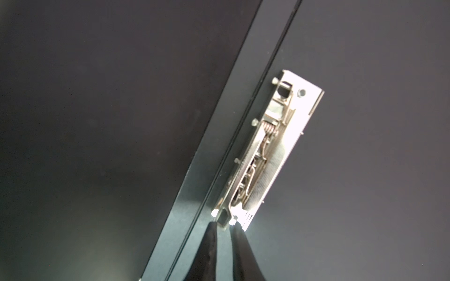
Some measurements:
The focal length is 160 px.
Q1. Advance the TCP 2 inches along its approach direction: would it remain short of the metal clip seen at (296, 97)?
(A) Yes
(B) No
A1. (B)

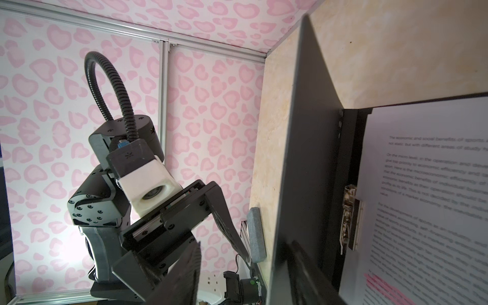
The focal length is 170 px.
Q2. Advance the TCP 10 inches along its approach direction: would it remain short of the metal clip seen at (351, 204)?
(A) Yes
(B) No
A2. (B)

